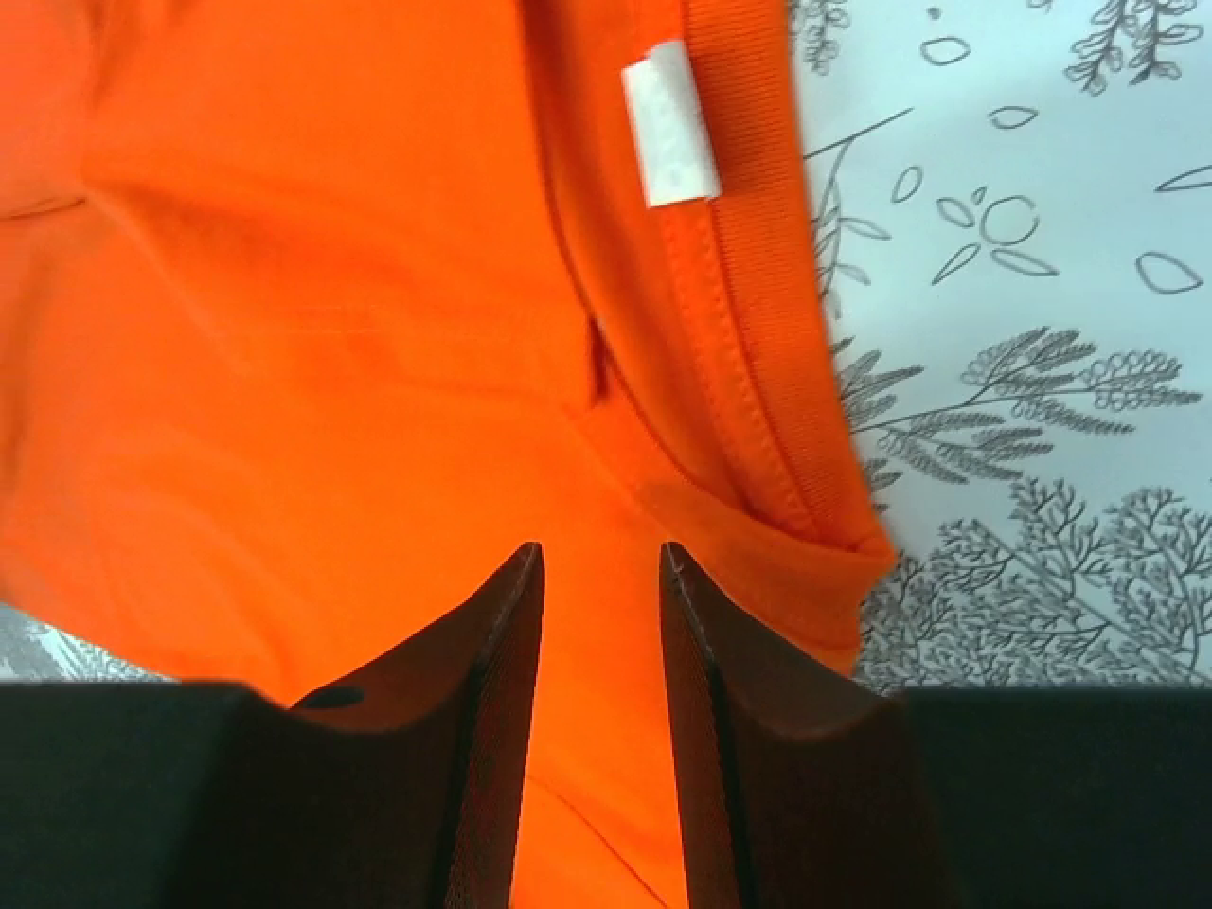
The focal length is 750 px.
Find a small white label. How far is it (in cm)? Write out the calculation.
Pixel: (658, 84)
Endpoints: (651, 50), (684, 199)
Size in the image = sqrt((684 - 651)**2 + (199 - 50)**2) = 153 px
Physical size ~ 2.7 cm
Distance = focal length * physical size / size in the image = 750 * 2.7 / 153 = 13.2 cm
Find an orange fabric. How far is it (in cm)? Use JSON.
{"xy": [355, 322], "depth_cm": 19.6}
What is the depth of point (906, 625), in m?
0.16
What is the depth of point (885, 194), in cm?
13.0
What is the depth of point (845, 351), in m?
0.14
